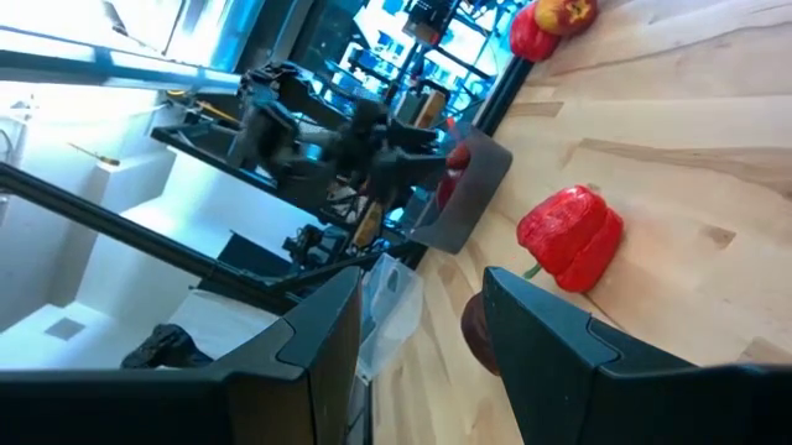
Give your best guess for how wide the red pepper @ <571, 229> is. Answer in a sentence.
The red pepper @ <571, 229> is roughly 6.8 centimetres across.
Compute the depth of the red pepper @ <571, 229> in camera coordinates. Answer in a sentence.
In this image, the depth of the red pepper @ <571, 229> is roughly 30.7 centimetres.
